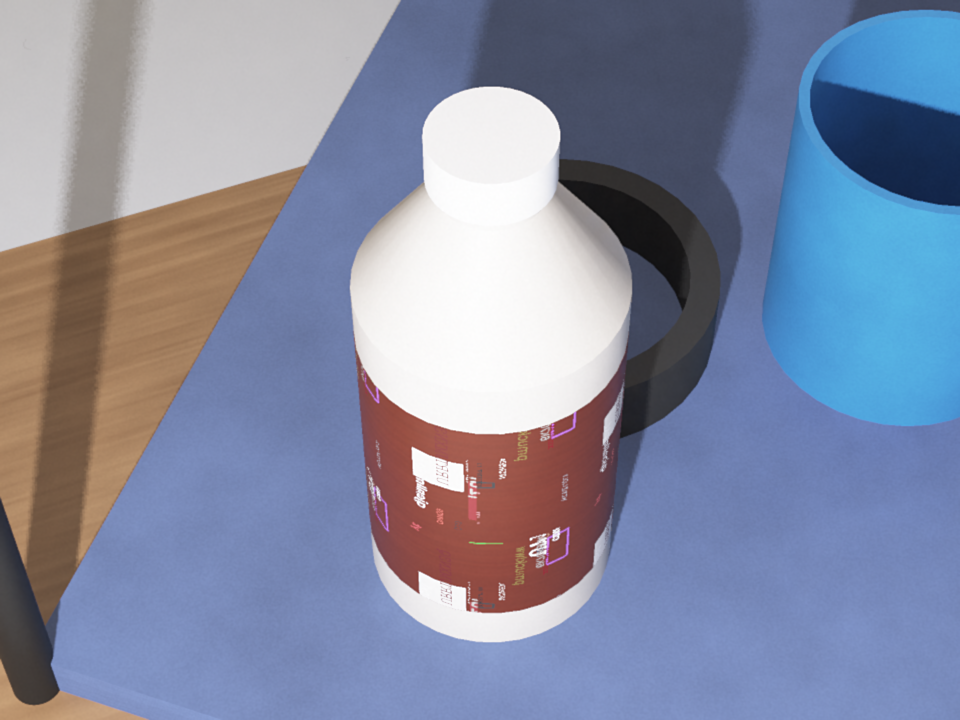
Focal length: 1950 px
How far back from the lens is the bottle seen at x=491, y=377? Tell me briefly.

Relative to the camera, the bottle seen at x=491, y=377 sits at a depth of 44.1 cm.

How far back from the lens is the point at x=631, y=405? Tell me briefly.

Relative to the camera, the point at x=631, y=405 sits at a depth of 56.1 cm.

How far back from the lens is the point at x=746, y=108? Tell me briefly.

Relative to the camera, the point at x=746, y=108 sits at a depth of 65.7 cm.

